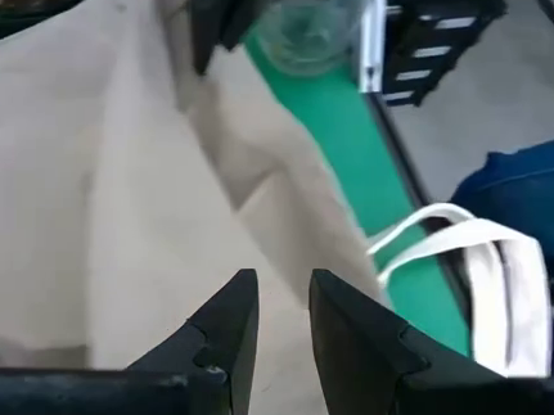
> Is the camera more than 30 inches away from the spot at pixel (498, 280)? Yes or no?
No.
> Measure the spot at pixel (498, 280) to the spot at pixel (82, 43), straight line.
It comes to 14.1 inches.
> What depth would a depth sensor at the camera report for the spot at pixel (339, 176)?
The spot at pixel (339, 176) sits about 13.9 inches away.
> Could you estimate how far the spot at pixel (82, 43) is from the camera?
Looks like 11.4 inches.
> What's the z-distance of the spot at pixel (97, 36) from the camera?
About 11.5 inches.
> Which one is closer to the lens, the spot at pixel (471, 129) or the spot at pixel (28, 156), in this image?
That would be the spot at pixel (28, 156).
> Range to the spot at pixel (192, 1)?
Roughly 7.5 inches from the viewpoint.
